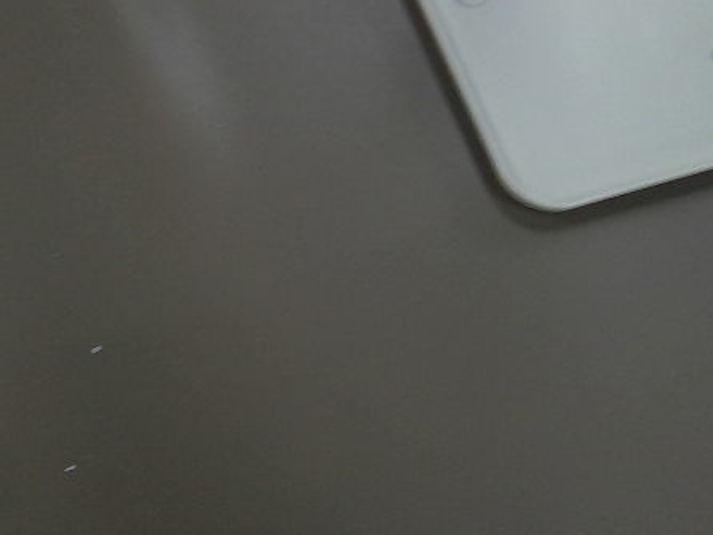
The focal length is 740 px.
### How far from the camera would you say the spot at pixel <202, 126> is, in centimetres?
45.3 centimetres

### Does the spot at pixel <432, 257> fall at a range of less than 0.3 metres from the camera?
no

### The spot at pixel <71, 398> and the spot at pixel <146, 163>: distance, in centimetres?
14.3 centimetres

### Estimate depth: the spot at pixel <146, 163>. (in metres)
0.440 metres

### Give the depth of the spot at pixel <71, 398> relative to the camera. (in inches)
15.3 inches

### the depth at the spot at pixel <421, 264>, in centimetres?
44.1 centimetres

